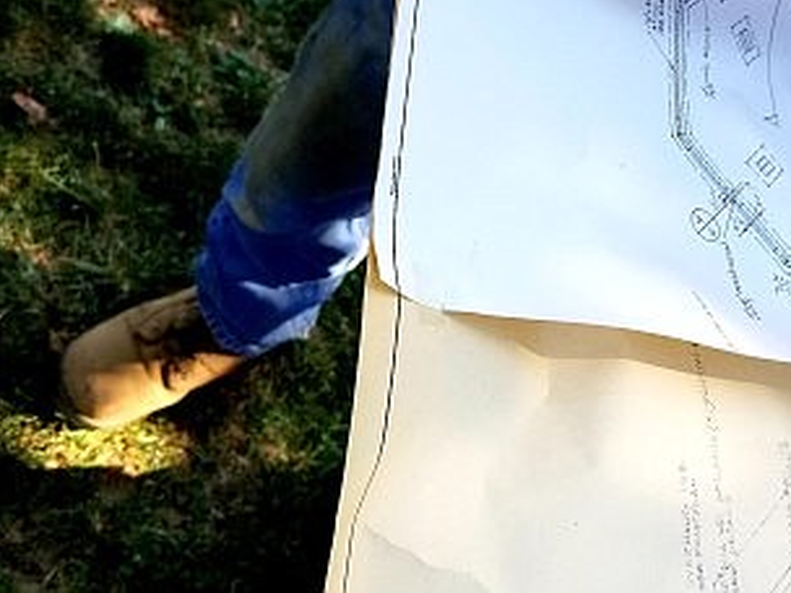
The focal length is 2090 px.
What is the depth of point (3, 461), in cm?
200.9
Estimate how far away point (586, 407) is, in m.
1.211
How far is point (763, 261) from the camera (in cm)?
132.0
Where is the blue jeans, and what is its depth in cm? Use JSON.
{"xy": [305, 167], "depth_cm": 169.8}
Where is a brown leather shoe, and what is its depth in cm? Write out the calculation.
Location: (141, 362)
Endpoints: (66, 396), (209, 331)
Apparent size = √((209 − 66)² + (396 − 331)²) = 157 px
True size ≈ 15.2 cm
Depth = focal length × true size ÷ apparent size = 2090 × 15.2 ÷ 157 = 202.3 cm
